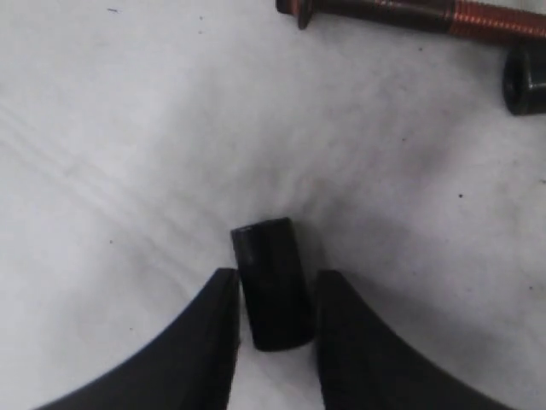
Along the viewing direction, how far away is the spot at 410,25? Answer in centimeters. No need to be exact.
11
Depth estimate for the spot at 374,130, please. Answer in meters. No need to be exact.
0.12
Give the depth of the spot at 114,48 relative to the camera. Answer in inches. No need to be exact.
5
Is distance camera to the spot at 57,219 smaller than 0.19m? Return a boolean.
true
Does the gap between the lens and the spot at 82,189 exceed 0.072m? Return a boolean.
true
